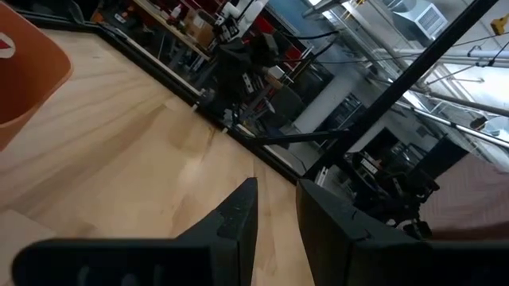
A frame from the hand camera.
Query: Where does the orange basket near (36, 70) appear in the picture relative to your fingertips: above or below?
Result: above
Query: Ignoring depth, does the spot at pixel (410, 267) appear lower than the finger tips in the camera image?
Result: yes
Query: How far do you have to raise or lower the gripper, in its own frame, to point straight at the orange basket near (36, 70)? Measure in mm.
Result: up: 41mm
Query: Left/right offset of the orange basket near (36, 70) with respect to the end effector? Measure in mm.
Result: left: 206mm
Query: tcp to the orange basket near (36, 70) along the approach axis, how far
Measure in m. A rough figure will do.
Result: 0.14m
